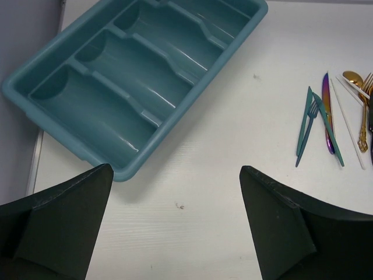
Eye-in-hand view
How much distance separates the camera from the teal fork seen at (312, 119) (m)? 0.518 m
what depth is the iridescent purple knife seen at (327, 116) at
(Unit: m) 0.522 m
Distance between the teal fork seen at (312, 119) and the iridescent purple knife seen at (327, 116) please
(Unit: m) 0.040 m
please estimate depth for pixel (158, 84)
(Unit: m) 0.503 m
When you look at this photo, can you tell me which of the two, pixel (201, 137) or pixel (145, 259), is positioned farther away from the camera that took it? pixel (201, 137)
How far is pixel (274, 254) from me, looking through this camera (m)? 0.095 m
